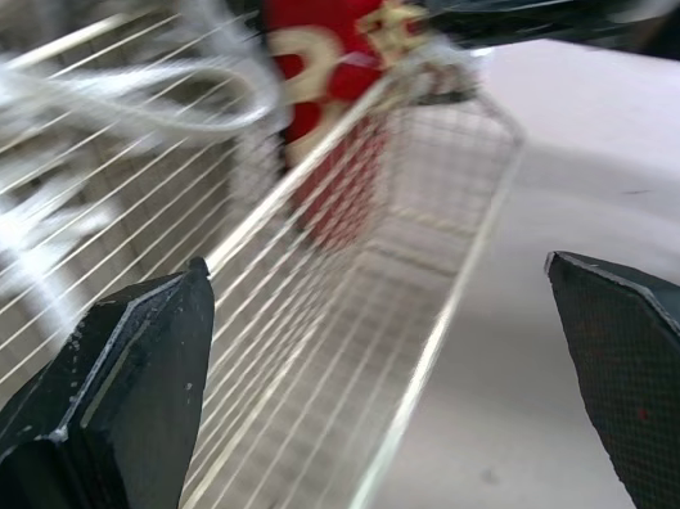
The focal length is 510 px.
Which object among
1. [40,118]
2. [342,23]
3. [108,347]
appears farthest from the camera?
[342,23]

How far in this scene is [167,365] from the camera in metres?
0.072

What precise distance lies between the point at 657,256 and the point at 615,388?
13.00 inches

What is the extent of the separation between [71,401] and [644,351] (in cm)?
7.5

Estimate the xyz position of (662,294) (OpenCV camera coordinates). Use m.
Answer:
(0.046, 0.006, 0.072)

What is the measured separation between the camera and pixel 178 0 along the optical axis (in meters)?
0.175

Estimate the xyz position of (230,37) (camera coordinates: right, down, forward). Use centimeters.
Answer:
(-4.3, -8.5, 19.5)

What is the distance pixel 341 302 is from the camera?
0.314m

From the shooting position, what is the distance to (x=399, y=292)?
0.323 metres

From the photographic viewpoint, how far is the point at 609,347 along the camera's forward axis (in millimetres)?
80

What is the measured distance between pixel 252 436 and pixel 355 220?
144 mm

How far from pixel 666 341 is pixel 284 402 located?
0.723 ft

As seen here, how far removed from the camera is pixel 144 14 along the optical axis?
174 millimetres

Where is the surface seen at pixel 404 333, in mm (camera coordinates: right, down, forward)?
(38, 46, 300)

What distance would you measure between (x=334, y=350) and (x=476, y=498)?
0.103 meters

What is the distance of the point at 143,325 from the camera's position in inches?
2.72

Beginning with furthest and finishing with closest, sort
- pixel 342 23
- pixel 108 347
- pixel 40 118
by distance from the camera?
pixel 342 23 > pixel 40 118 > pixel 108 347

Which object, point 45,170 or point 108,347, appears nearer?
point 108,347

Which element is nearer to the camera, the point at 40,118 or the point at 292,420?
the point at 40,118

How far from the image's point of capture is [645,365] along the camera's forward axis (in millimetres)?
71

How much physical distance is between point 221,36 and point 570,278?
15.8 cm

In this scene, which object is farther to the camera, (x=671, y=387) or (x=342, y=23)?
(x=342, y=23)

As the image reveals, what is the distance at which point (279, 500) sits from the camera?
0.738 ft
